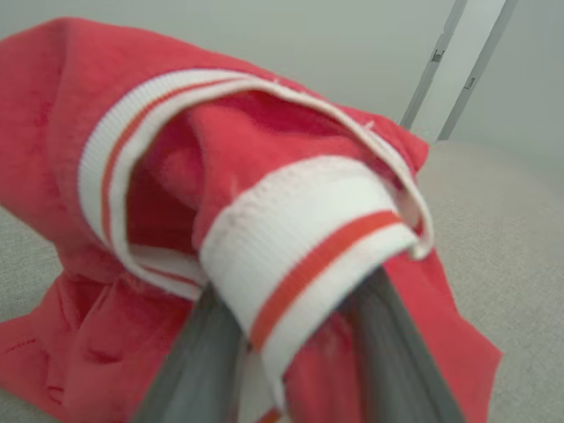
Input: What's the distance to the surface at [535, 8] from the camera position?
Output: 0.839 metres
Input: Please tell me the depth of the surface at [525, 50] as seen from the camera.
Output: 0.878 metres
Input: depth of the surface at [412, 63]
Output: 0.972 metres
